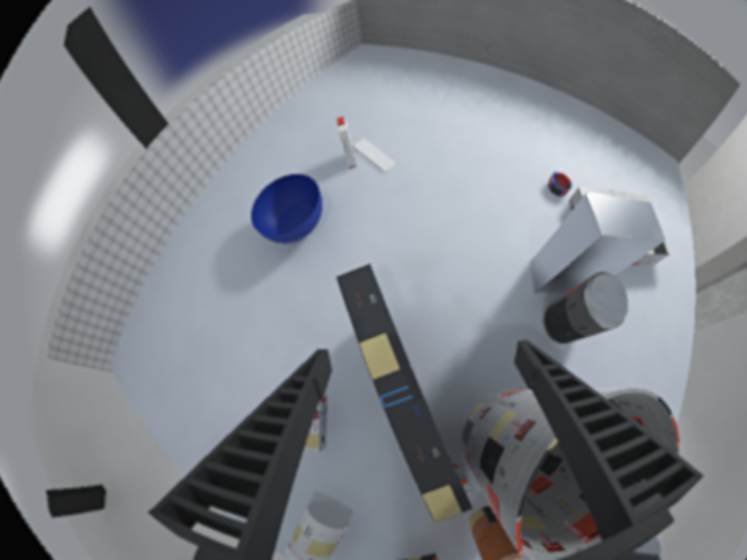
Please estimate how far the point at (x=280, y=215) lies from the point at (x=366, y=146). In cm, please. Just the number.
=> 20.7
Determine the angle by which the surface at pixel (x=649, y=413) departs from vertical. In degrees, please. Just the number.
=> 0
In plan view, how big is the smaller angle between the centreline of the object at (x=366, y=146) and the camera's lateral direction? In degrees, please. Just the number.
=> 52
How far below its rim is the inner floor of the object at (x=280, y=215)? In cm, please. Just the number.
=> 5.4
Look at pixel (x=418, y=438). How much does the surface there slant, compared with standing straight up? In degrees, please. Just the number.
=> 90
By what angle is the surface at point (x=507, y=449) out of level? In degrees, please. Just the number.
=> 90
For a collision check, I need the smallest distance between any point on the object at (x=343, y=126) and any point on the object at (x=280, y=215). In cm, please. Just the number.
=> 8.0
